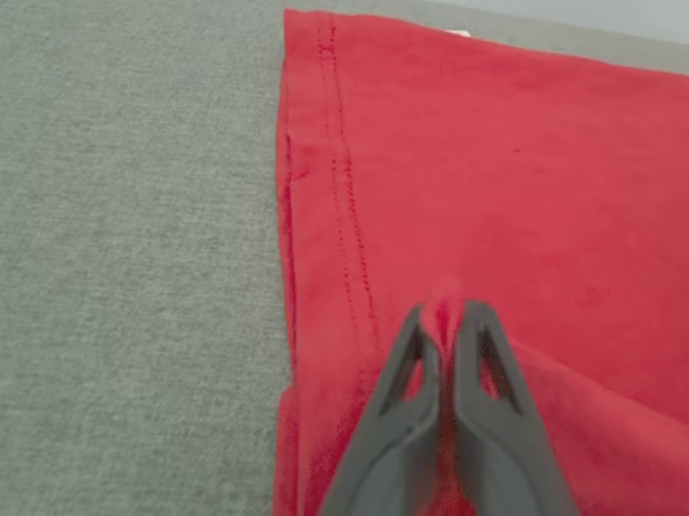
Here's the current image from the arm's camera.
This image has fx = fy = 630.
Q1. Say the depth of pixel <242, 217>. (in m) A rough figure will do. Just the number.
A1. 0.18

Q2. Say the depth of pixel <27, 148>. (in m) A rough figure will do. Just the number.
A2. 0.20

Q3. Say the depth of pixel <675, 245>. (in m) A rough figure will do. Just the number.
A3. 0.19

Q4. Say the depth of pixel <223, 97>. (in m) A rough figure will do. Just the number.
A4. 0.23

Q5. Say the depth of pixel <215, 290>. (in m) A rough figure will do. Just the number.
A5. 0.17

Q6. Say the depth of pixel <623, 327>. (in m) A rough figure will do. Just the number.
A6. 0.16

